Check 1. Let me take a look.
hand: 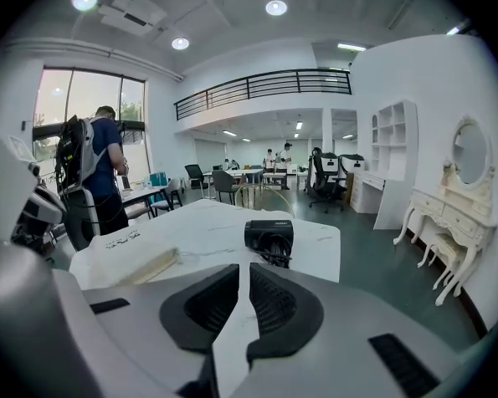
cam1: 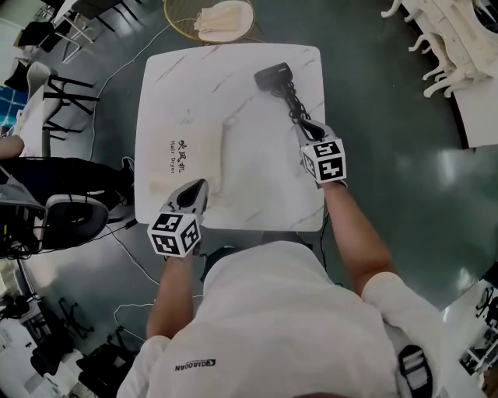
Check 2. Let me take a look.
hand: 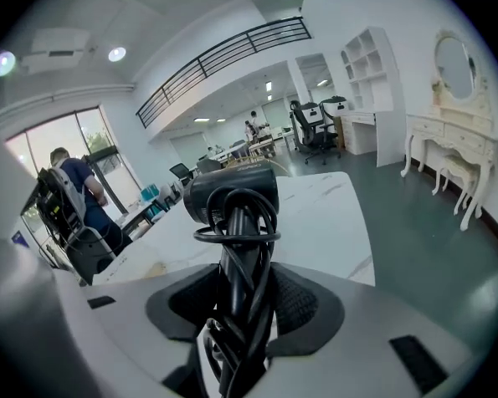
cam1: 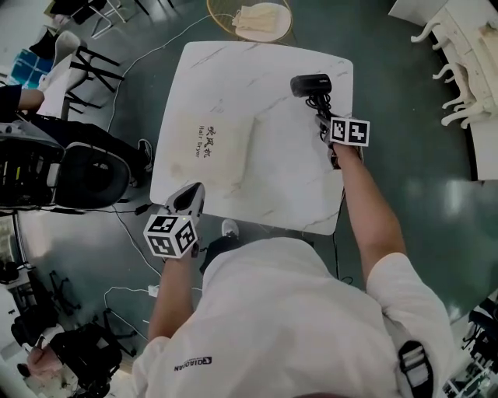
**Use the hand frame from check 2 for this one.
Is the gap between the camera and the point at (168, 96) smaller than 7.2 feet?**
no

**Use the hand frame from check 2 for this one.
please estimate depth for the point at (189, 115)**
The camera is 12.3 feet from the point at (189, 115).

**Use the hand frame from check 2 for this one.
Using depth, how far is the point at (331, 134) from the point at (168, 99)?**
Roughly 16.2 feet in a straight line.

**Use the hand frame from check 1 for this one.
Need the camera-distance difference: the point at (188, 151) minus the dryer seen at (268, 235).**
Depth difference is 16.4 feet.

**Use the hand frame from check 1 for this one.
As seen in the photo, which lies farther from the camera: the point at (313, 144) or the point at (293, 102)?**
The point at (313, 144) is farther.

